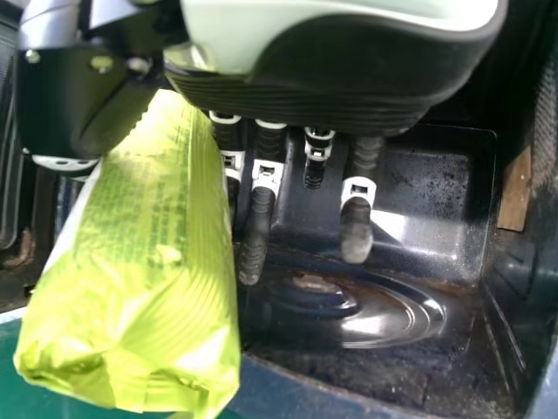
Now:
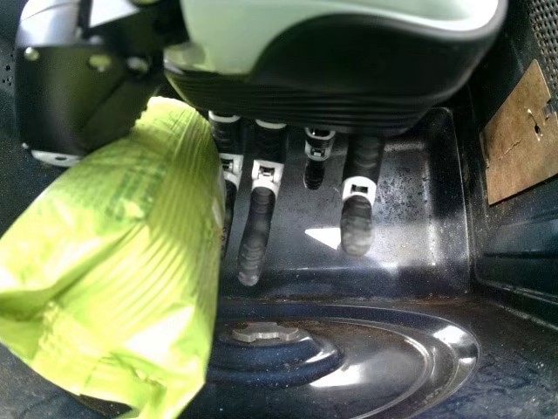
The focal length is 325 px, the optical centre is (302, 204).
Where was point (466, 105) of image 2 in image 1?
[504, 138]
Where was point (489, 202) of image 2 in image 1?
[497, 224]
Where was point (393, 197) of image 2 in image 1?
[435, 196]
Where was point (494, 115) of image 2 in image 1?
[512, 162]
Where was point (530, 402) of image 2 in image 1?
[431, 362]
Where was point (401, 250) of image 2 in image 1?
[433, 240]
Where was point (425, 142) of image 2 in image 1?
[471, 156]
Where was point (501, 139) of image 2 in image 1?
[510, 183]
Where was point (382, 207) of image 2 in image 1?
[425, 202]
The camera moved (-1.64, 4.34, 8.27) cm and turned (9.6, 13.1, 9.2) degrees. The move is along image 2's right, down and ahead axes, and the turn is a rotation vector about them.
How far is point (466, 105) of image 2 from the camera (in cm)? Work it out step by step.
Match in image 1: (504, 138)
Lens distortion: too large to triangulate
Depth by eye ~ 24.5 cm
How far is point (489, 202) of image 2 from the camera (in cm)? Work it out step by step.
Match in image 1: (497, 224)
Lens distortion: too large to triangulate
Depth by eye ~ 21.2 cm
